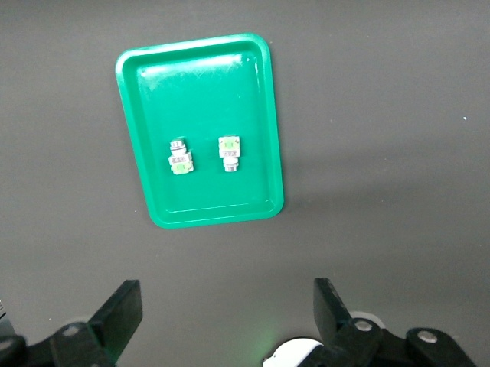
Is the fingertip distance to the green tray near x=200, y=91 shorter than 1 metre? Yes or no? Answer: yes
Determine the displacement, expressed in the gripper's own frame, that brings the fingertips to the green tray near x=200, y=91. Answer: left 7.6 cm, up 20.1 cm, forward 39.0 cm
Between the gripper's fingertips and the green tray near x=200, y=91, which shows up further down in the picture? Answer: the gripper's fingertips
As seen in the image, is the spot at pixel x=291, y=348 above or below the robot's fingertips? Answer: below
